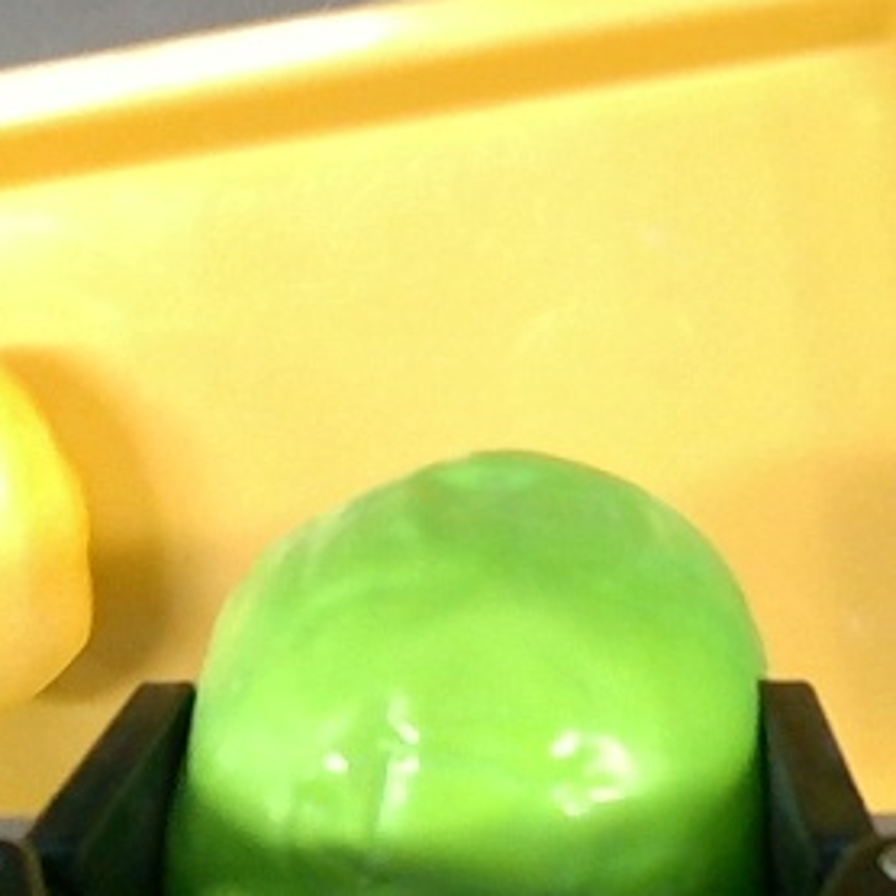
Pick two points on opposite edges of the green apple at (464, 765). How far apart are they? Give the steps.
Real span ≈ 6.2 cm
Edges: (185, 765), (762, 765)
Span in the image = 762 − 185 = 577 px
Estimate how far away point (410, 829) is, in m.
0.116
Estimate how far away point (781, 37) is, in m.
0.296
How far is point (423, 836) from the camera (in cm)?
11.6
